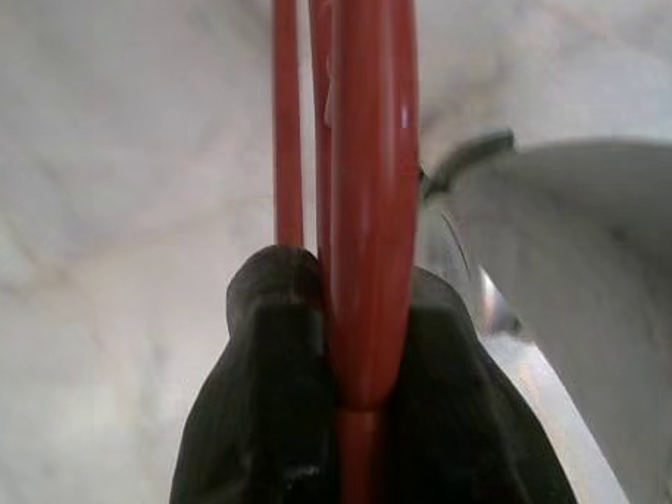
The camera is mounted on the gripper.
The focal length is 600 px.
(1) Distance between the surface at x=237, y=219 and the surface at x=535, y=59 please
Report lengths in meters.
Solution: 0.344 m.
(2) Check if the surface at x=237, y=44 is closer to camera than the surface at x=340, y=36. Write 1 for yes and 0 for no.
Solution: 0
(3) The surface at x=296, y=368 and the surface at x=237, y=219: which one is nearer to the camera?
Solution: The surface at x=296, y=368.
(4) If I'm looking through this camera, how far away is the surface at x=186, y=326 (meters)?
Solution: 0.656 m.
